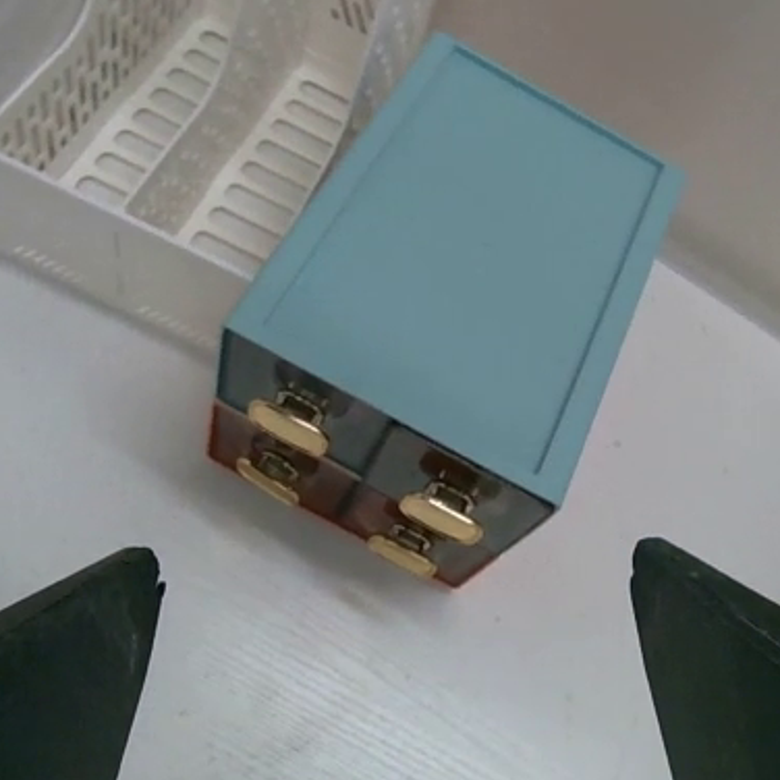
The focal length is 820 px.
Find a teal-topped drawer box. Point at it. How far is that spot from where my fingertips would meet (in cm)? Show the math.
Where the fingertips would meet: pixel (394, 560), depth ≈ 14.9 cm
Teal-topped drawer box: pixel (426, 335), depth ≈ 36.7 cm
Ahead = object depth - fingertip depth = 36.7 - 14.9 = 21.8 cm
Right of the fingertips ≈ 0.7 cm
Down from the fingertips ≈ -7.2 cm
Distance = √(ahead² + right² + down²) = √(21.8² + 0.7² + (-7.2)²) = 23.0 cm
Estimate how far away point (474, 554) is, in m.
0.42
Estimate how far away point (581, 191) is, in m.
0.43
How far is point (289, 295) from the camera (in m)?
0.35
